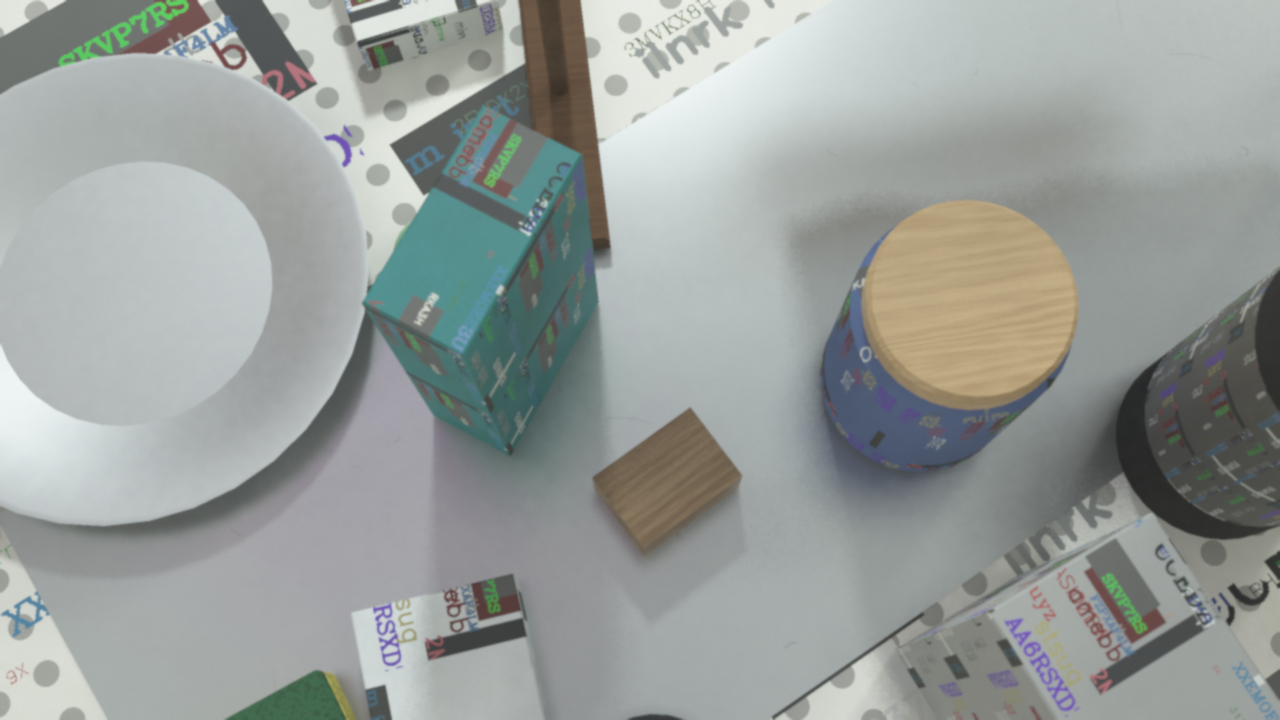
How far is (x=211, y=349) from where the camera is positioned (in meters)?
0.661

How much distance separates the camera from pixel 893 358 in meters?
0.534

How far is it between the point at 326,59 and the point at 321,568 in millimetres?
247

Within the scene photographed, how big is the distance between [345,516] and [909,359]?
0.266m

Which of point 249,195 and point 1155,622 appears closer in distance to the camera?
point 1155,622

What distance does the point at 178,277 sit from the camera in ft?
2.200

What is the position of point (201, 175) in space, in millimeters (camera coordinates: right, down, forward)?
(-207, -87, 684)

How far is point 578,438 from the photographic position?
65.4cm

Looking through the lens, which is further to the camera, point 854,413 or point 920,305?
point 854,413

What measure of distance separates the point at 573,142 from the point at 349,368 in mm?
148

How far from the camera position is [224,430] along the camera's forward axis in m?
0.644

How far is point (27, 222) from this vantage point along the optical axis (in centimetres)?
67.8

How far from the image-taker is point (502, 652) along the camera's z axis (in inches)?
23.70

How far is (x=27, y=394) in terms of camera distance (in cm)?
65.6

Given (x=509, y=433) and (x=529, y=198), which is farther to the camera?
(x=509, y=433)

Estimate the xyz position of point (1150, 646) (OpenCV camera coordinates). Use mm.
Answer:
(160, 90, 454)

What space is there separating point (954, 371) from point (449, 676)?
0.242 meters
